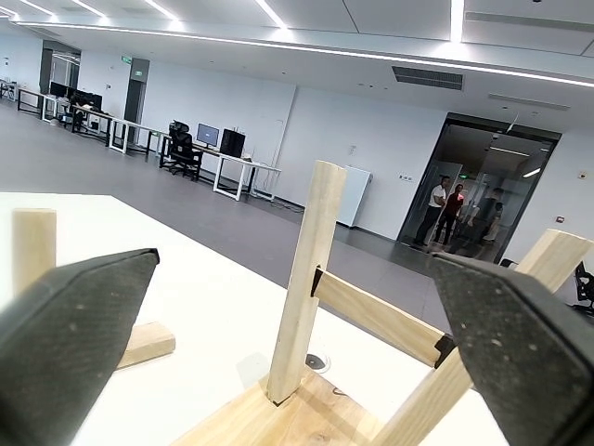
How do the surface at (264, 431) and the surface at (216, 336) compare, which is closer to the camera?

the surface at (264, 431)

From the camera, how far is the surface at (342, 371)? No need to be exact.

~36 cm

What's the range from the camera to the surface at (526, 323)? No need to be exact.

~6 cm

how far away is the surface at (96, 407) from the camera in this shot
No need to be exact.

~22 cm

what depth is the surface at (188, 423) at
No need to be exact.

~23 cm

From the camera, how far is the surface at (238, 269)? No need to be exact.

~57 cm

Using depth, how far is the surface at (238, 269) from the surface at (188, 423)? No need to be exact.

~35 cm

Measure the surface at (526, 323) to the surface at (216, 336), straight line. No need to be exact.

~34 cm

